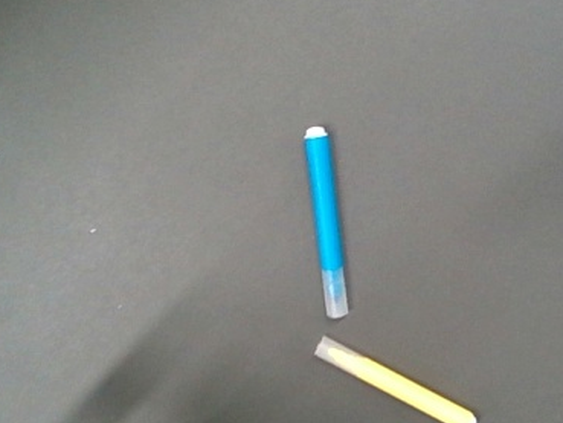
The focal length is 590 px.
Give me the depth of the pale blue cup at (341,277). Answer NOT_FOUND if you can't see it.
NOT_FOUND
